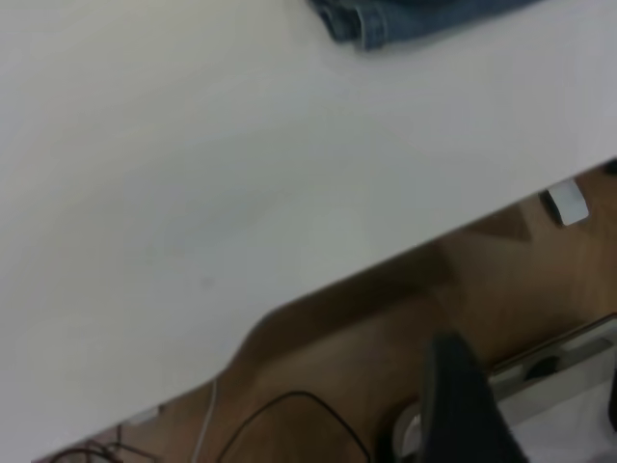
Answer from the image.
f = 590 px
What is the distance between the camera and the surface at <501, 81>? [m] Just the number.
0.432
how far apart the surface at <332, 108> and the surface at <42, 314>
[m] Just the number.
0.243
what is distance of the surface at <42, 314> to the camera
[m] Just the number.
0.393
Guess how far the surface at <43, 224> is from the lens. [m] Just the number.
0.409
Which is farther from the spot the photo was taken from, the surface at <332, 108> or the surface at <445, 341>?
surface at <332, 108>
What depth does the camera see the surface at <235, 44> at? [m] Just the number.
0.439
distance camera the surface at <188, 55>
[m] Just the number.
0.438
